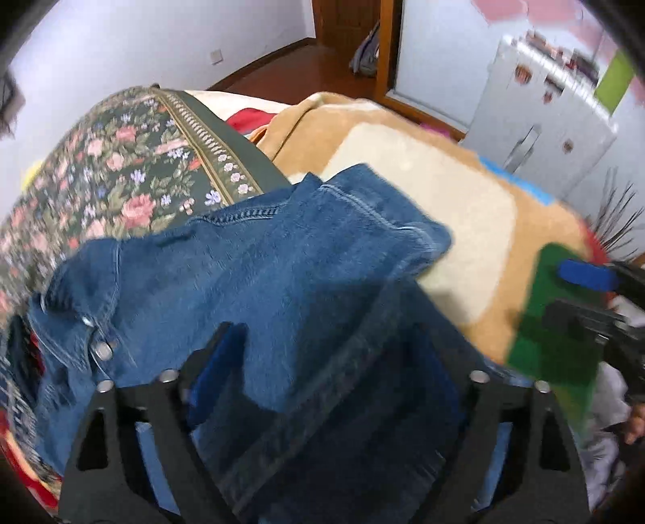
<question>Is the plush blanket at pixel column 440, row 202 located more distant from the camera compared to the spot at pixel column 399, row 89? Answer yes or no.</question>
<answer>no</answer>
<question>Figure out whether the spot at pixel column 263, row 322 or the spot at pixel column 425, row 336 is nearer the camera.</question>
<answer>spot at pixel column 425, row 336</answer>
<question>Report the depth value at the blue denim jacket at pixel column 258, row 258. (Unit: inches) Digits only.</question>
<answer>6.3</answer>
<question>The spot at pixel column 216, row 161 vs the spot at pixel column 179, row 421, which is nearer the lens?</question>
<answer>spot at pixel column 179, row 421</answer>
